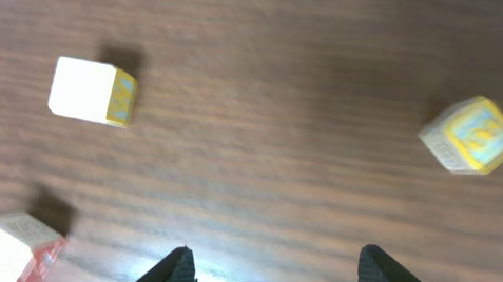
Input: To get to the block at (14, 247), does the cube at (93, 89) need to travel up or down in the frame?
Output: down
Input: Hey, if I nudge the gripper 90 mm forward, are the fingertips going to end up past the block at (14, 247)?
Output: yes
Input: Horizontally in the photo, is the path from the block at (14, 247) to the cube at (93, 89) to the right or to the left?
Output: right
